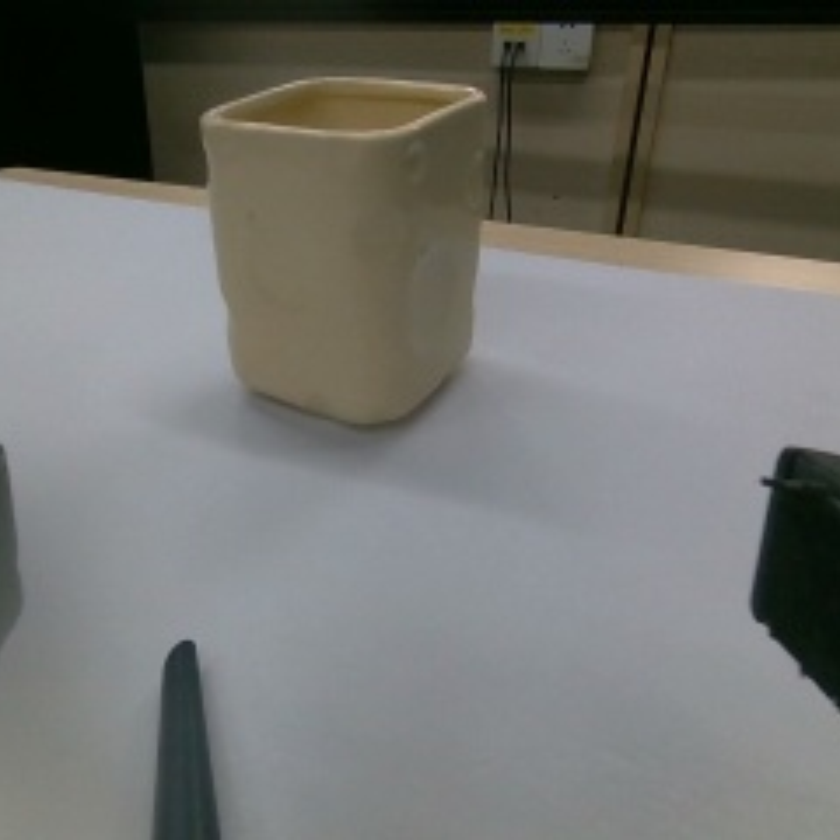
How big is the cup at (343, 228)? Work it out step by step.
Real size ≈ 13.5 cm
Edge pixels: (343, 78), (343, 421)
Size in pixels = 421 - 78 = 343 px
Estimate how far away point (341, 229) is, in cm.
23.9
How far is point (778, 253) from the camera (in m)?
1.32
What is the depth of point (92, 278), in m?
0.43
